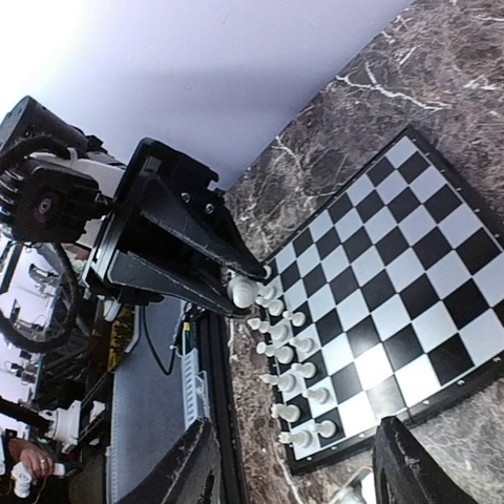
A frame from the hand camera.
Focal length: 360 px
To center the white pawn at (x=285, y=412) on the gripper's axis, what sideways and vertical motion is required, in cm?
left 1.0 centimeters, down 19.1 centimeters
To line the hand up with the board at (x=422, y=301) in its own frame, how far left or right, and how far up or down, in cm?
right 10.6 centimeters, down 7.3 centimeters
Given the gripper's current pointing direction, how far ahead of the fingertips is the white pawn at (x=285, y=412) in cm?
16.5 centimeters
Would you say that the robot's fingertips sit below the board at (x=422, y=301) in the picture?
yes
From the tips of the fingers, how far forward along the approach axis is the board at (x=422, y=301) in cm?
17.9 centimeters
